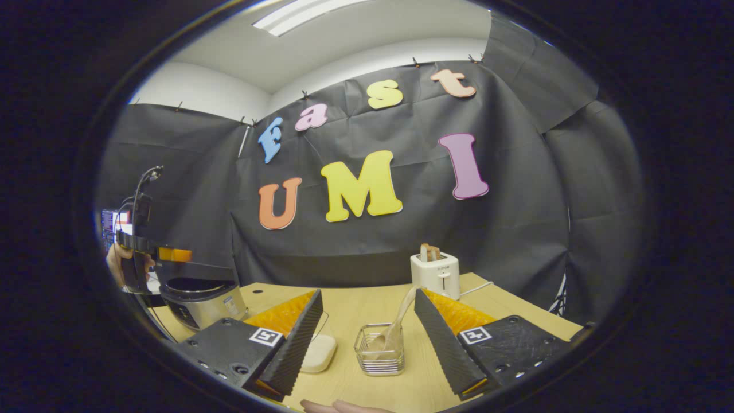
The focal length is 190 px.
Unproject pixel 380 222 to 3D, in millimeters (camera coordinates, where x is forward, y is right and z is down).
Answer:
(772, 66, -8)

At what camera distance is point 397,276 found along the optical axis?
755mm

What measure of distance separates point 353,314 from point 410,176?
616 millimetres

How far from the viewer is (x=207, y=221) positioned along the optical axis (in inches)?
36.61

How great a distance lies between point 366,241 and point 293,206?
467 millimetres

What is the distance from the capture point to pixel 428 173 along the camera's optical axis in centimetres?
69.6

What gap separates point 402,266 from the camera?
2.439 feet

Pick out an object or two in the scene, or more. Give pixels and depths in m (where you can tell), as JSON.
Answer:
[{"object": "rice cooker", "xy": [198, 295]}, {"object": "chopstick holder", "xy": [380, 350]}, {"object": "toaster", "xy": [436, 274], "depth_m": 0.471}, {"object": "table", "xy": [367, 298], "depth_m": 0.649}, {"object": "wooden spoon", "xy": [397, 321]}]

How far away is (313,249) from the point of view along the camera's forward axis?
87.6 cm

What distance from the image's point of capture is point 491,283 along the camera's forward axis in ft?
1.719

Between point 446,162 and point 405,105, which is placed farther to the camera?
point 405,105

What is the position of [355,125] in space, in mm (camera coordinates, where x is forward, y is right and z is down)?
(859, -47, -575)

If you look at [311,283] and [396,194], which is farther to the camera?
[311,283]

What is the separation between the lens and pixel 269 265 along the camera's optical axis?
980mm

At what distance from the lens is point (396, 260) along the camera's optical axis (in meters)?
0.748

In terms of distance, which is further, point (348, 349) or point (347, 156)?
point (347, 156)

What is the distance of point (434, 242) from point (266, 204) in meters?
0.960

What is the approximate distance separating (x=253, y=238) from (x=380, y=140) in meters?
0.956
